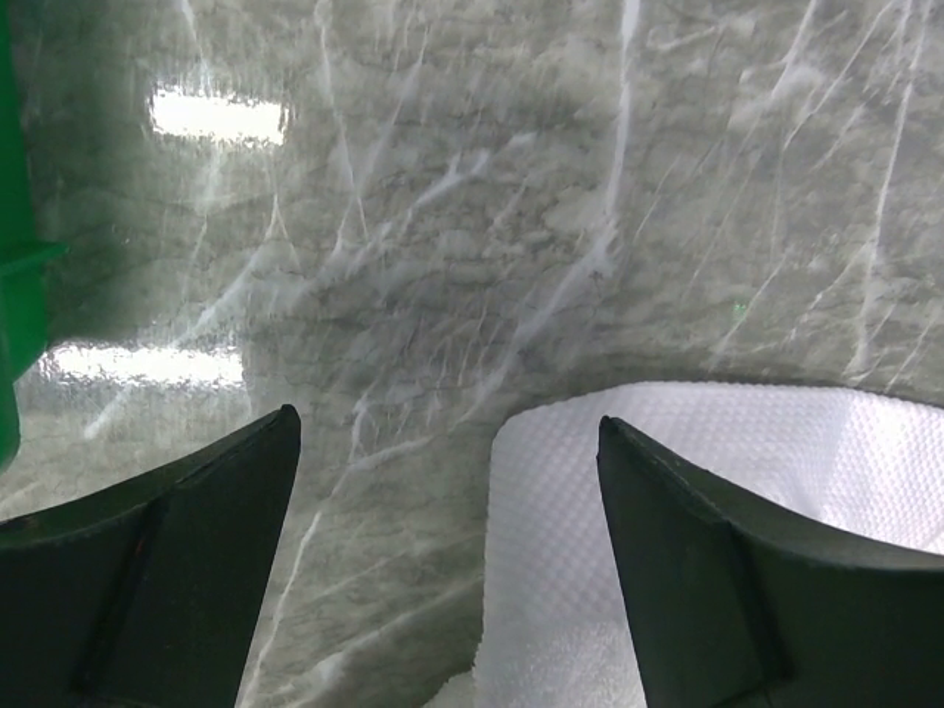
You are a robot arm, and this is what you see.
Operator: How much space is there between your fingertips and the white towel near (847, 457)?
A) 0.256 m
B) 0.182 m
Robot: B
